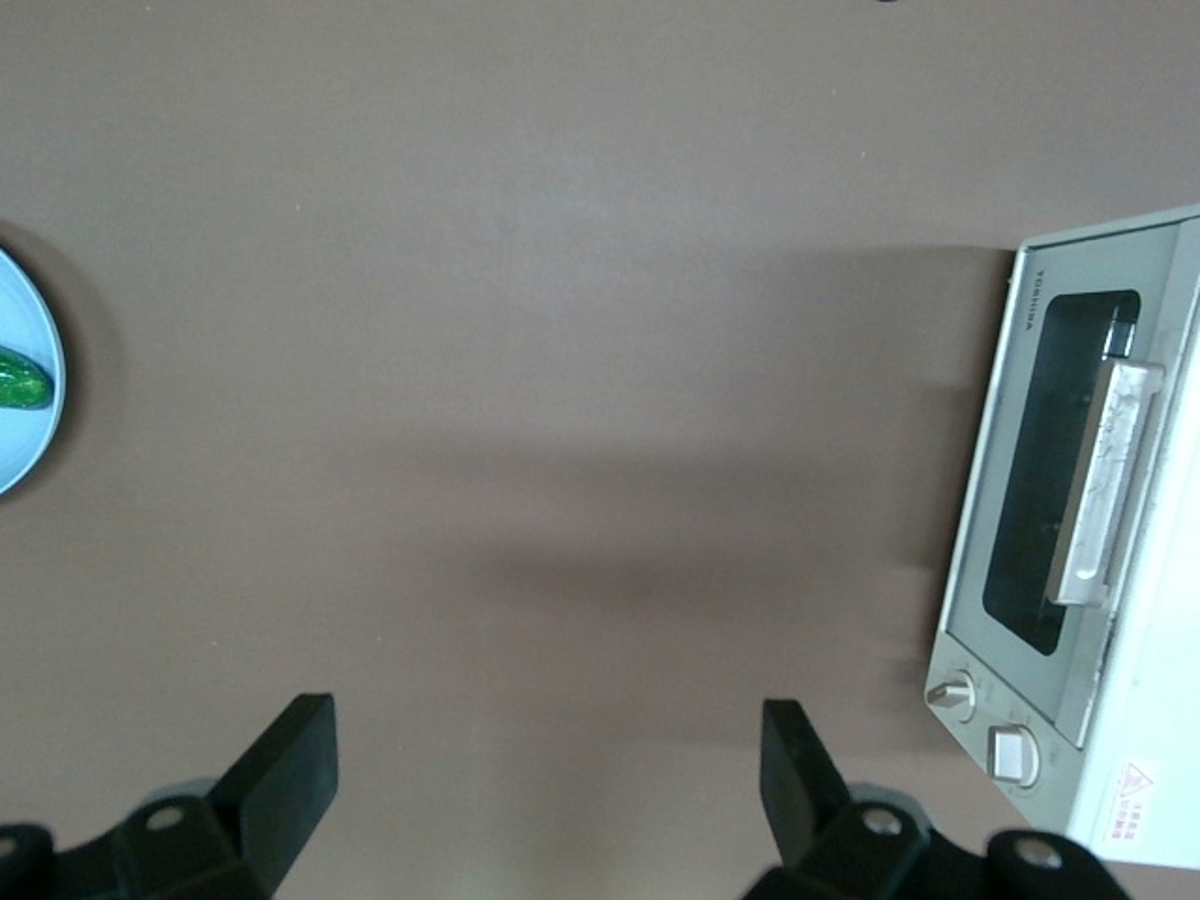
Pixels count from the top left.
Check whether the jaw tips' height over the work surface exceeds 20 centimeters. Yes
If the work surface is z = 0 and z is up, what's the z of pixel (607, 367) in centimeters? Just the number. 0.0
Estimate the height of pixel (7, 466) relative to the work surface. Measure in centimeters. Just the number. 1.8
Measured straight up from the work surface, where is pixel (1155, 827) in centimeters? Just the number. 20.8
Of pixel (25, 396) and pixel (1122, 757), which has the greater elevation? pixel (1122, 757)
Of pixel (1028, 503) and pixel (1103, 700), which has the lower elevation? pixel (1028, 503)
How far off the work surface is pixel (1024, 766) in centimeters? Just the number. 16.4
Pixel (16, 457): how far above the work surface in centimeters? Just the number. 1.8
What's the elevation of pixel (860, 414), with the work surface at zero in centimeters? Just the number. 0.0
